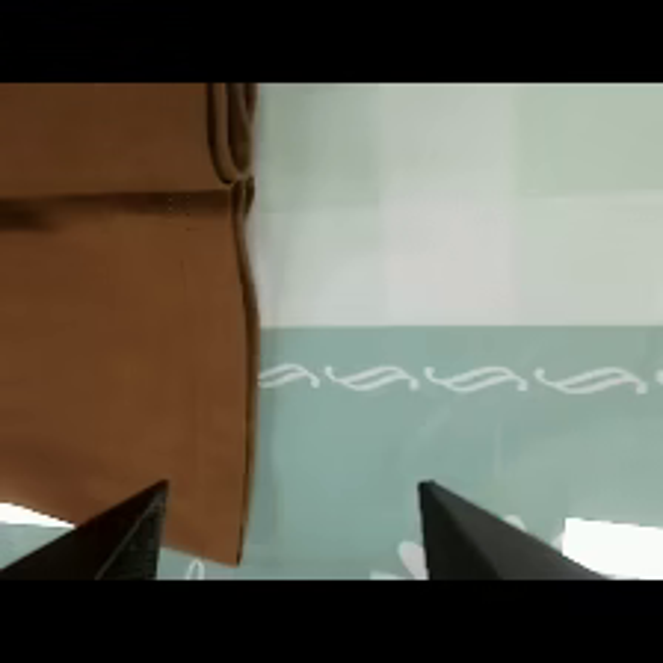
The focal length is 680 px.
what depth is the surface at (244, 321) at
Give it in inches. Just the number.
9.6

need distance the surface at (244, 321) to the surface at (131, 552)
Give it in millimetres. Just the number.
106

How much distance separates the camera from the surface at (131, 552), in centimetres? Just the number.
16.1

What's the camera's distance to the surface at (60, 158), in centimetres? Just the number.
23.2

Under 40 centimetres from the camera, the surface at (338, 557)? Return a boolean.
true

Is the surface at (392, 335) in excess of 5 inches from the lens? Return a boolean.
true

